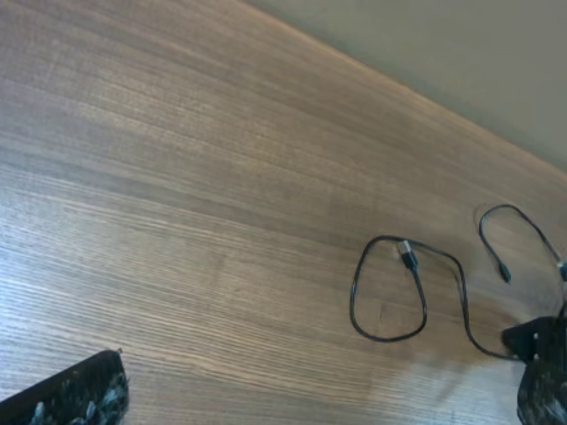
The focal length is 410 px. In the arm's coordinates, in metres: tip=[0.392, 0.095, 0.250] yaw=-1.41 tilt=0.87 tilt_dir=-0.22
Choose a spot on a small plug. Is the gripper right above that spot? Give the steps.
Small plug: at (405, 250)
Spot straight below the gripper: (188, 373)
Offset right in the picture ≈ 0.213 m
Offset up in the picture ≈ 0.129 m
Picture right, in the arm's axes = (cos(yaw), sin(yaw)) = (cos(-1.41), sin(-1.41)) = (0.160, -0.987)
Picture up, in the arm's axes = (-sin(yaw), cos(yaw)) = (0.987, 0.160)
Move = offset right × picture right + offset up × picture up = 0.213 × (0.160, -0.987) + 0.129 × (0.987, 0.160) = (0.161, -0.190) m
Goal = tip + move = (0.392, 0.095) + (0.161, -0.190) = (0.553, -0.095) m
Length of the move = √(0.161² + (-0.190)²) = 0.249 m
Lined up (within 0.02 m)? 0.249 ≥ 0.02, so no
